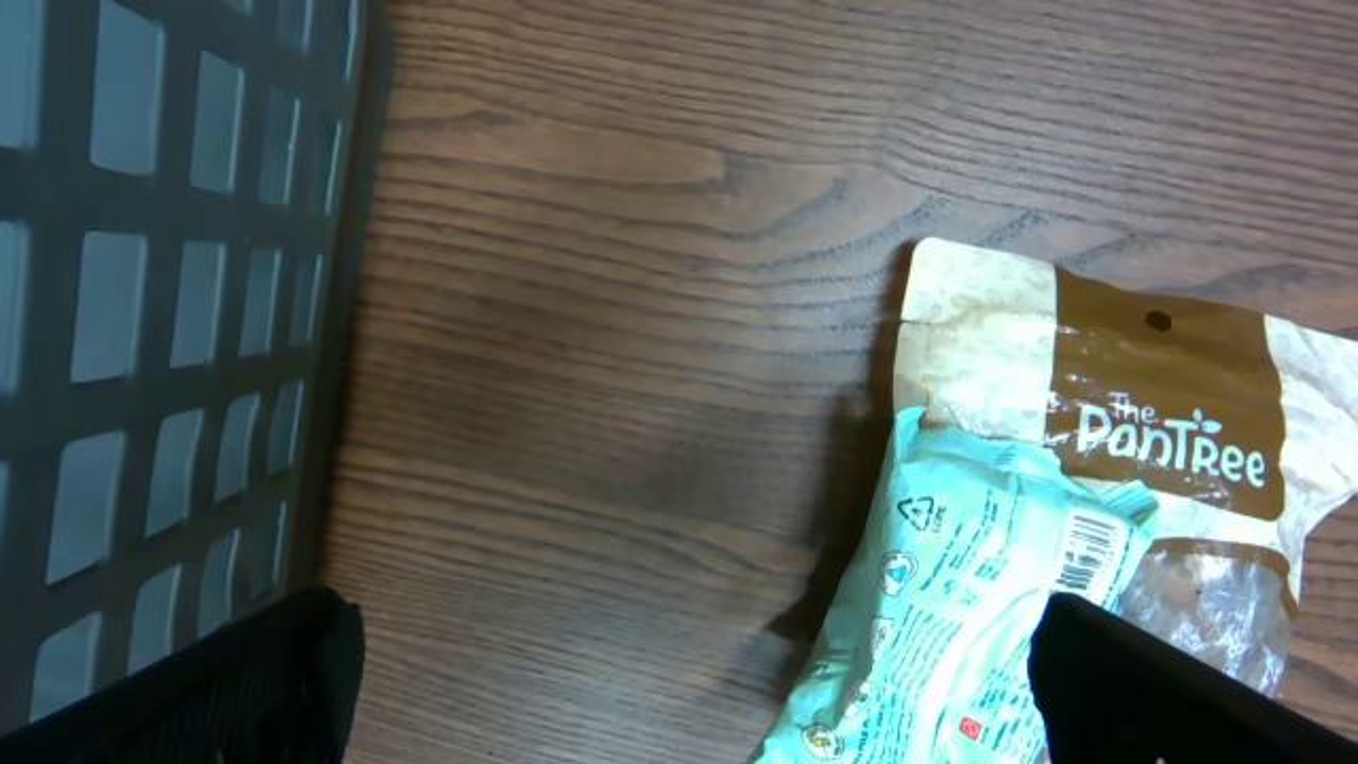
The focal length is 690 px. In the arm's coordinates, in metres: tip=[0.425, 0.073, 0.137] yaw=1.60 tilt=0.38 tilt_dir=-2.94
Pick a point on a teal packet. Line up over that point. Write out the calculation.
Teal packet: at (987, 537)
Spot straight below the gripper: (707, 447)
Gap right in the image ≈ 0.076 m
Gap up in the image ≈ -0.013 m
Image right, in the arm's axes = (cos(yaw), sin(yaw)) = (cos(1.60), sin(1.60)) = (-0.029, 1.000)
Image up, in the arm's axes = (-sin(yaw), cos(yaw)) = (-1.000, -0.029)
Move = gap right × image right + gap up × image up = 0.076 × (-0.029, 1.000) + (-0.013) × (-1.000, -0.029) = (0.011, 0.076) m
New position = tip + move = (0.425, 0.073) + (0.011, 0.076) = (0.436, 0.149) m
Distance to move = √(0.011² + 0.076²) = 0.077 m
Lined up before moving (within 0.02 m)? 0.077 ≥ 0.02, so no
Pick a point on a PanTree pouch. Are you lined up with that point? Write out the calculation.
PanTree pouch: at (1180, 393)
Spot straight below the gripper: (707, 447)
Gap right in the image ≈ 0.137 m
Gap up in the image ≈ 0.023 m
Image right, in the arm's axes = (cos(yaw), sin(yaw)) = (cos(1.60), sin(1.60)) = (-0.029, 1.000)
Image up, in the arm's axes = (-sin(yaw), cos(yaw)) = (-1.000, -0.029)
Move = gap right × image right + gap up × image up = 0.137 × (-0.029, 1.000) + 0.023 × (-1.000, -0.029) = (-0.027, 0.136) m
New position = tip + move = (0.425, 0.073) + (-0.027, 0.136) = (0.398, 0.209) m
Distance to move = √((-0.027)² + 0.136²) = 0.139 m
Lined up (within 0.02 m)? 0.139 ≥ 0.02, so no
